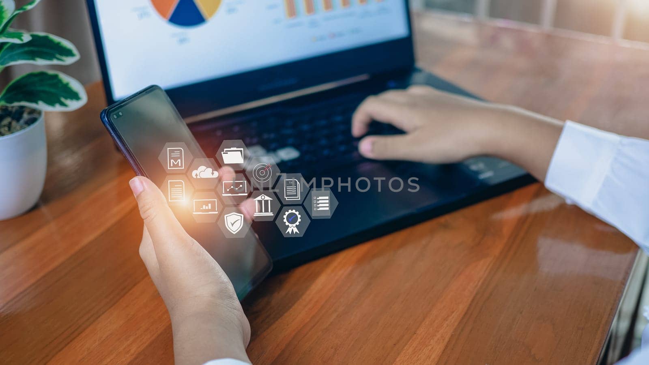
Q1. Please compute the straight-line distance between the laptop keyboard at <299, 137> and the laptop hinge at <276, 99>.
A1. 9.7 cm

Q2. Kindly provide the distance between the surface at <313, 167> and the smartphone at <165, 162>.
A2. 15.6 cm

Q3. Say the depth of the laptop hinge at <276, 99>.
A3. 79.5 cm

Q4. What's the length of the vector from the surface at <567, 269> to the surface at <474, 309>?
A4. 9.1 cm

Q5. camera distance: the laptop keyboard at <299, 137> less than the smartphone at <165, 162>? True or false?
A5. False

